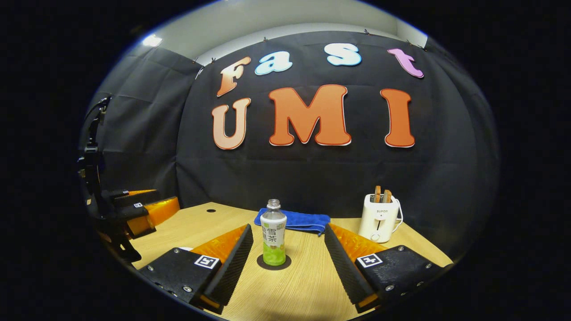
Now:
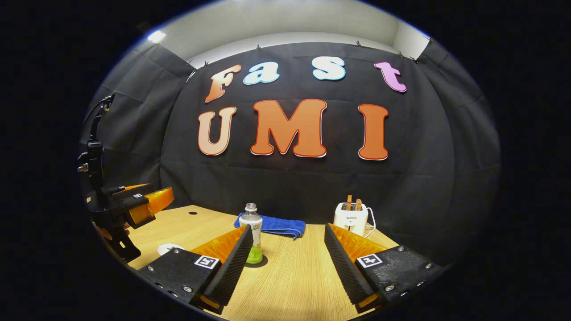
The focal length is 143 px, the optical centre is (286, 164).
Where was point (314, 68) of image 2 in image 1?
[327, 55]
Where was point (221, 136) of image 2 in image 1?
[237, 128]
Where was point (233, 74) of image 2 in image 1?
[244, 66]
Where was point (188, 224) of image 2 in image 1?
[206, 223]
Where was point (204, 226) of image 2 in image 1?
[222, 225]
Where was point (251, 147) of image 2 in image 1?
[270, 138]
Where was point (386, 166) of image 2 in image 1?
[413, 154]
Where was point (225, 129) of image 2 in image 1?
[241, 122]
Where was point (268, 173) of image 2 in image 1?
[290, 165]
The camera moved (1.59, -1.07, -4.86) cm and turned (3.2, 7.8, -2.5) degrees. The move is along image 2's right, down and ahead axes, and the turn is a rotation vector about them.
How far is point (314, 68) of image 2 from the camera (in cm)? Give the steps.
Same point in image 1: (327, 55)
Lens distortion: too large to triangulate
Depth by eye ≈ 71.1 cm
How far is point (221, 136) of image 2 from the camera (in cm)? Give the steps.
Same point in image 1: (237, 128)
Lens distortion: too large to triangulate
Depth by eye ≈ 75.8 cm
